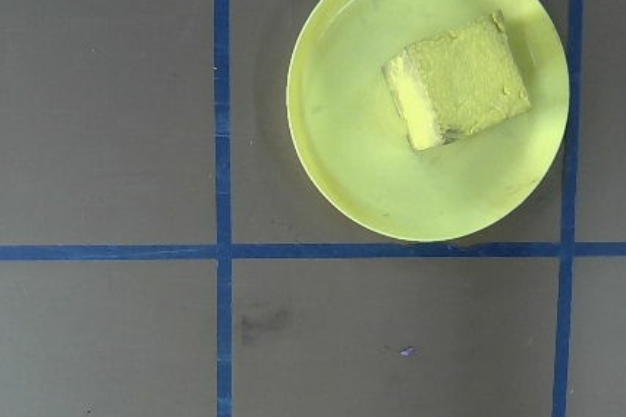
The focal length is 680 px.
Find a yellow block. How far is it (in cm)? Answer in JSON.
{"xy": [458, 81], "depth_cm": 38.9}
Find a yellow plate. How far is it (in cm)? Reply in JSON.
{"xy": [349, 113], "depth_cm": 44.7}
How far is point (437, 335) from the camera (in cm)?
47.1
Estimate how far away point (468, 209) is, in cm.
45.3
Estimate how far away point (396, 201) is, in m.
0.45
